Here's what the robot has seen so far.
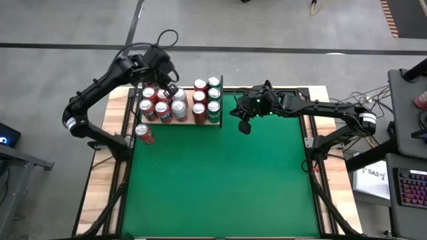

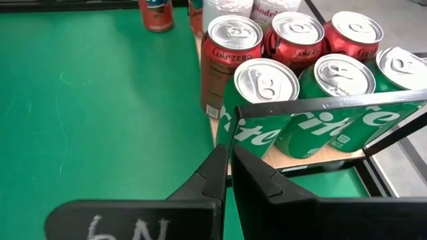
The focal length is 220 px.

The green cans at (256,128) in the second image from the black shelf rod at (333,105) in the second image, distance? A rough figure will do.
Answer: 2 in
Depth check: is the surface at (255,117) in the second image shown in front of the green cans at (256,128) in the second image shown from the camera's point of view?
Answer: yes
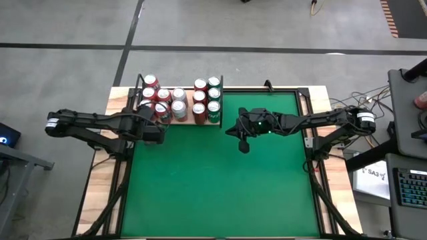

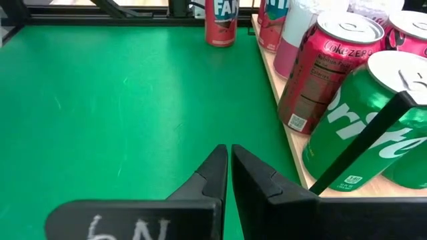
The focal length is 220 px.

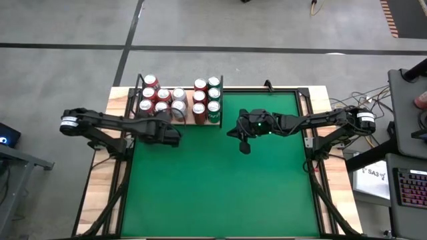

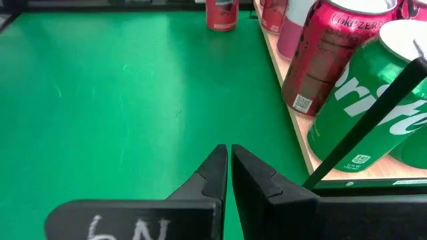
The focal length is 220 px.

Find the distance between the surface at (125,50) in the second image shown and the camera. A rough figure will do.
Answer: 17 in
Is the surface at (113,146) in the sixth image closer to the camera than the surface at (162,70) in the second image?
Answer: yes
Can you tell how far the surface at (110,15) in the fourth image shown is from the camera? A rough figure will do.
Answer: 19 in
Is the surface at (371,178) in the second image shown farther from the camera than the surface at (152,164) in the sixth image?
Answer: yes
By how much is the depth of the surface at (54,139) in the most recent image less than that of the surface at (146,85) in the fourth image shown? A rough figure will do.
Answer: 4 in
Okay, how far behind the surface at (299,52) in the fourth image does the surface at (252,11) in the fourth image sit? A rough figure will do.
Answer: 13 in
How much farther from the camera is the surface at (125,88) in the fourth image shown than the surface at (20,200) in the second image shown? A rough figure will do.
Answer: 4 in
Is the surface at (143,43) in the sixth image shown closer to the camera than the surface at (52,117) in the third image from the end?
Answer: no
